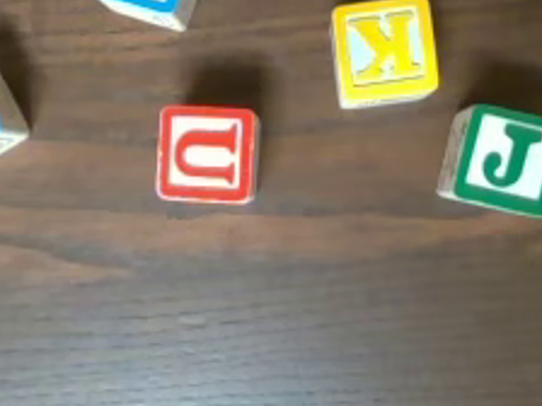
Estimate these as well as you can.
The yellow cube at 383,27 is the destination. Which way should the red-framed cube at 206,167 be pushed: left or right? right
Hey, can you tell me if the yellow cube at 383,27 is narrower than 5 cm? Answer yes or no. yes
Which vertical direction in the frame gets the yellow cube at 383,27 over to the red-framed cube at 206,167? down
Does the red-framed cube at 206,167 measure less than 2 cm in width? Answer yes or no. no
